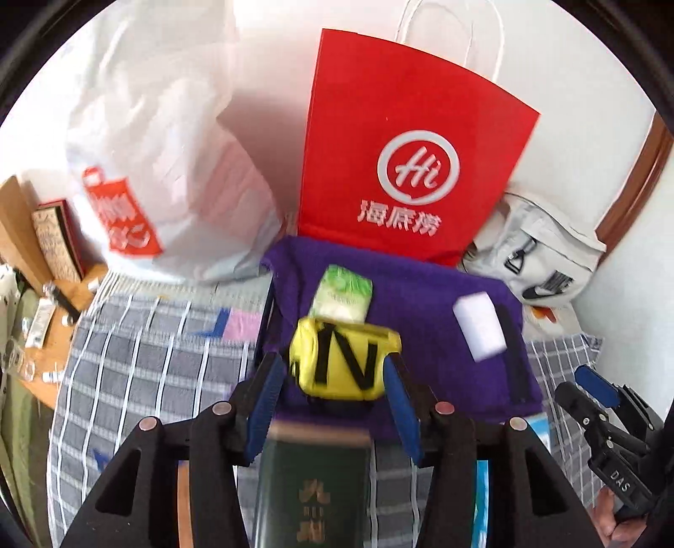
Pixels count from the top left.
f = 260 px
whats closer to the camera the surface at 354,345 or the surface at 306,210
(A) the surface at 354,345 (B) the surface at 306,210

A

What's the straight distance from the surface at 354,345 over to the black strip at 512,350?
(A) 114 mm (B) 209 mm

B

How far from the surface at 453,375 is the surface at 256,107?
(A) 97 mm (B) 200 mm (C) 413 mm

C

Looking at this photo, what's the depth of the black strip at 512,350?
(A) 139 mm (B) 266 mm (C) 508 mm

B

I want the one farther from the camera, the surface at 123,228 or the surface at 256,107.
(A) the surface at 123,228 (B) the surface at 256,107

B

